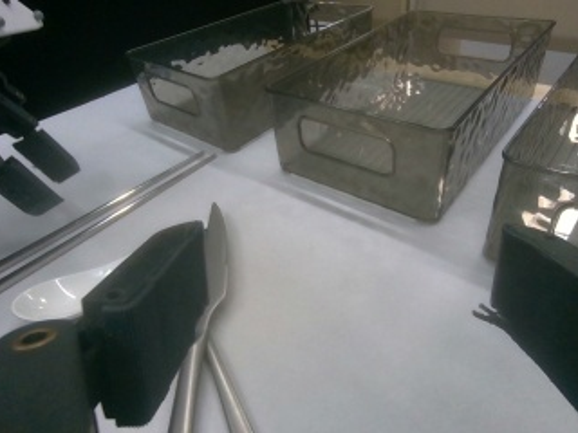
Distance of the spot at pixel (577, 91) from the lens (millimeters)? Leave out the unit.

358

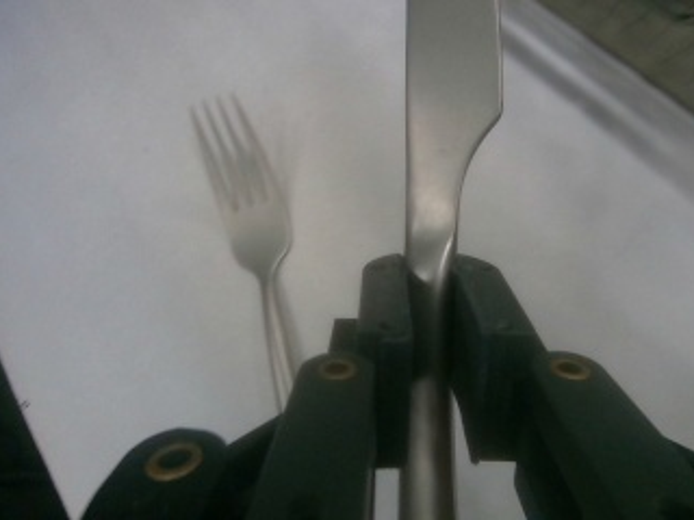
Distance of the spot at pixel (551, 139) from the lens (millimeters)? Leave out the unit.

166

